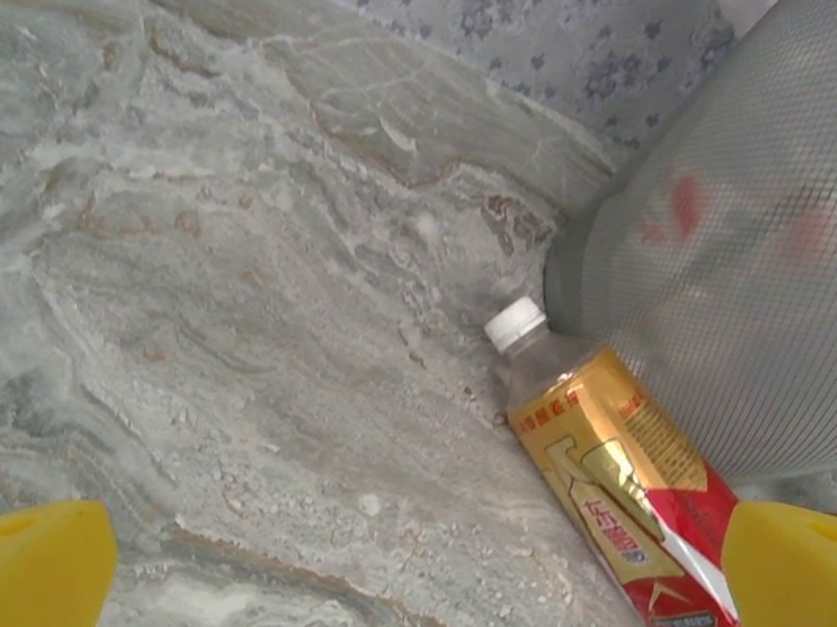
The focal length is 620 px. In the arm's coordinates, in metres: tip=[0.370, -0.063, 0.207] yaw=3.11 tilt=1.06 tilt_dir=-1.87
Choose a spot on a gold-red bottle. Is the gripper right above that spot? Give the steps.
Gold-red bottle: at (613, 477)
Where the gripper would land: (216, 625)
Error right in the picture ≈ 0.162 m
Error up in the picture ≈ 0.063 m
Picture right, in the arm's axes = (cos(yaw), sin(yaw)) = (cos(3.11), sin(3.11)) = (-1.000, 0.032)
Picture up, in the arm's axes = (-sin(yaw), cos(yaw)) = (-0.032, -1.000)
Move = error right * picture right + error up * picture up = 0.162 * (-1.000, 0.032) + 0.063 * (-0.032, -1.000) = (-0.164, -0.058) m
New position = tip + move = (0.370, -0.063) + (-0.164, -0.058) = (0.206, -0.121) m
Distance to move = sqrt((-0.164)^2 + (-0.058)^2) = 0.174 m
Lined up (within 0.02 m)? 0.174 >= 0.02, so no
